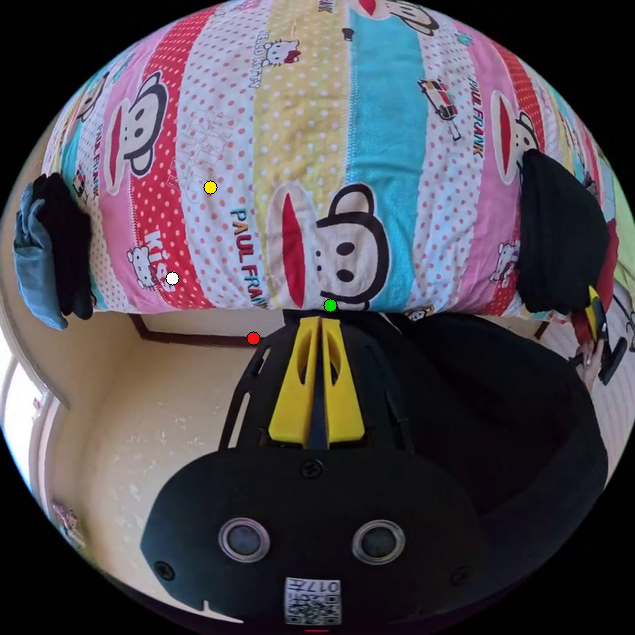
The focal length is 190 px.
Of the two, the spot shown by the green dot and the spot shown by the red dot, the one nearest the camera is the spot shown by the green dot.
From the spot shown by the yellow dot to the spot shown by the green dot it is 259 mm.
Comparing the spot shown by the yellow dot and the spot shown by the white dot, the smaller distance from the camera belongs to the spot shown by the yellow dot.
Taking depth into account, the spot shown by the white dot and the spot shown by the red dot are 1082 mm apart.
